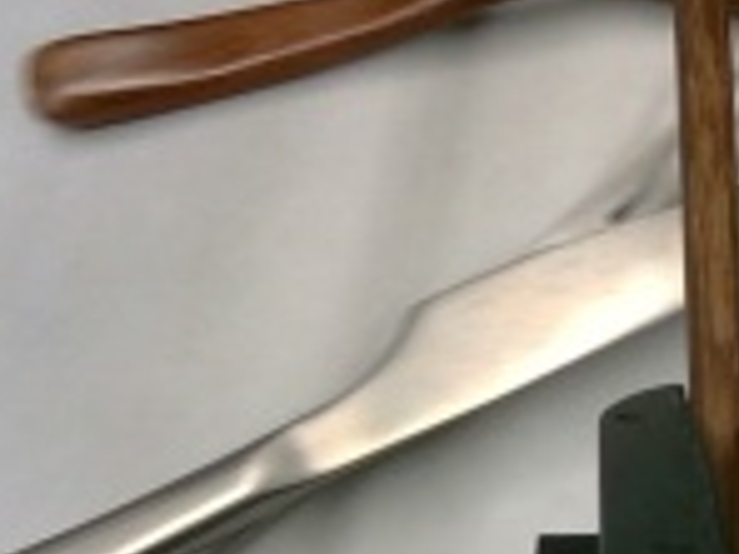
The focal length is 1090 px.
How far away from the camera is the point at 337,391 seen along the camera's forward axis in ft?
0.623

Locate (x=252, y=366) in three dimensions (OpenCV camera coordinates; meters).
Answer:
(-0.019, 0.016, 0.194)

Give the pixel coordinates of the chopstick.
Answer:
(706, 177)

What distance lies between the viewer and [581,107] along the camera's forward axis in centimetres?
20.5

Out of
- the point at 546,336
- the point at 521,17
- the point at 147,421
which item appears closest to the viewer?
the point at 546,336

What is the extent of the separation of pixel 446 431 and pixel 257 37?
8.1cm

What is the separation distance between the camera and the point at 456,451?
0.182 m

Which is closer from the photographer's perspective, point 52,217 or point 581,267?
point 581,267

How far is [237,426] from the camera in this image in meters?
0.191

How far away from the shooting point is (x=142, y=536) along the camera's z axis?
17.7cm

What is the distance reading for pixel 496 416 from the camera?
0.184 meters

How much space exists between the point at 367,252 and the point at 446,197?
0.69 inches

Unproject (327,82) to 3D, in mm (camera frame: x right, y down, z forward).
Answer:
(-7, -36, 215)

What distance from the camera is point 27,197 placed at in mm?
214

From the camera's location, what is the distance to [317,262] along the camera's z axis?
0.200 metres

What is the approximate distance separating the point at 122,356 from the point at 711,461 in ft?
0.419

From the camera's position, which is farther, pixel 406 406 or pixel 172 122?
pixel 172 122

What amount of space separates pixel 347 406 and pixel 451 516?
25 mm
